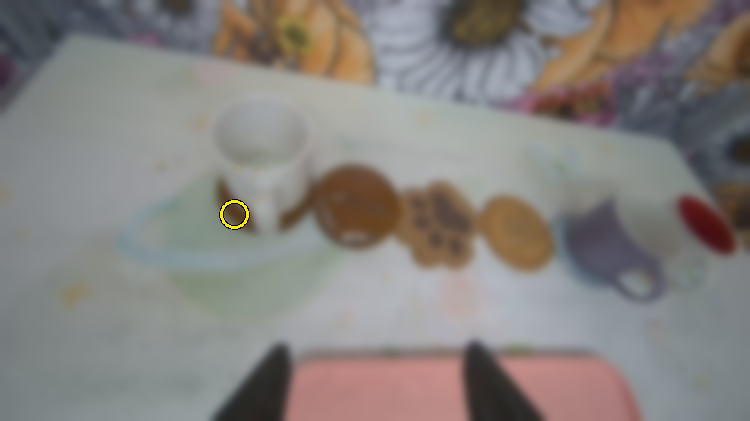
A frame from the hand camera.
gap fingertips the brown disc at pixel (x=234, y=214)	27 cm
